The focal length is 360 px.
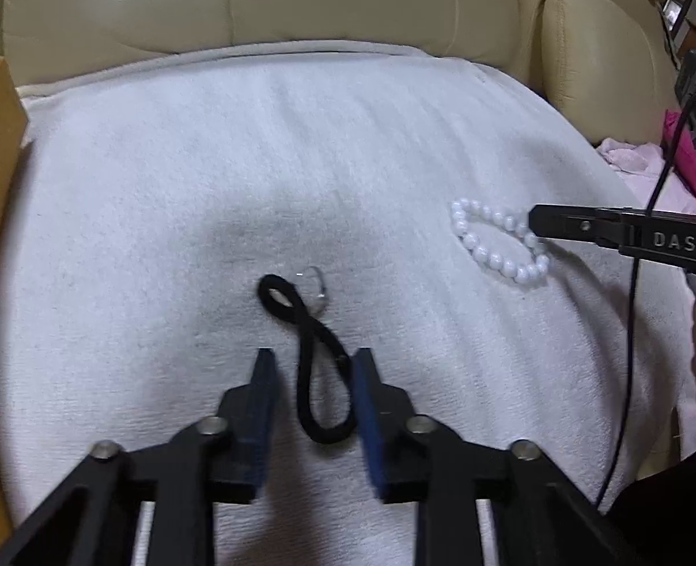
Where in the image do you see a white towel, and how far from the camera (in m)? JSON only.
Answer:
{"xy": [207, 173], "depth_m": 0.171}

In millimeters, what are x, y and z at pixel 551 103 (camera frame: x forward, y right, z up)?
(481, 360, 300)

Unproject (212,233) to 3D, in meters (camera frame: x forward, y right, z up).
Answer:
(0.153, -0.061, 0.022)

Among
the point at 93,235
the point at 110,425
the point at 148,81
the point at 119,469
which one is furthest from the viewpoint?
the point at 148,81

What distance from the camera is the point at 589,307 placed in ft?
0.628

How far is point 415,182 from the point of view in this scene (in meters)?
0.203

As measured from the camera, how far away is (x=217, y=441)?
2.85 inches

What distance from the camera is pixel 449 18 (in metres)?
0.332

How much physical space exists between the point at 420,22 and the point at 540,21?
311 mm

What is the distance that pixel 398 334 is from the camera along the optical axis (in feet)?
0.491

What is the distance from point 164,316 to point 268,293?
4.4 cm

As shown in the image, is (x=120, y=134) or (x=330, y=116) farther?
(x=330, y=116)

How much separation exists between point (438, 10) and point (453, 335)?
38.4cm

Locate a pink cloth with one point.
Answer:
(685, 161)

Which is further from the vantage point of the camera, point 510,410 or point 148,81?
point 148,81

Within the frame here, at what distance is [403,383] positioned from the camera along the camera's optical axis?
0.139 meters

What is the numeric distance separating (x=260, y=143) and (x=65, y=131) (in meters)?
0.148

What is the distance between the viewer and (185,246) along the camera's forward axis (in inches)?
5.75

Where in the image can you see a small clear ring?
[315, 286]

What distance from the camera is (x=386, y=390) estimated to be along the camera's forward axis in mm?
99
